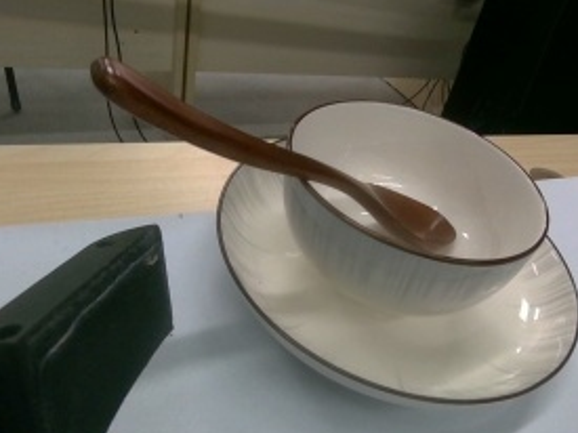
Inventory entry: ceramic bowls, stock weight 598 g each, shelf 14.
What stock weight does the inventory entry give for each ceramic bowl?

The entry gives a stock weight of 598 g for each bowl.

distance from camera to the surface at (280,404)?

0.173 m

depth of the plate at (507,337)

0.205 m

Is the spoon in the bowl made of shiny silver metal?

No, the spoon is brown and looks wooden.

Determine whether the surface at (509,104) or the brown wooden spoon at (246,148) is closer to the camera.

the brown wooden spoon at (246,148)

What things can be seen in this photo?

A bowl, a plate, a spoon, a table, cables and a dark gripper-like part

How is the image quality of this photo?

Slightly soft and grainy, but clear enough

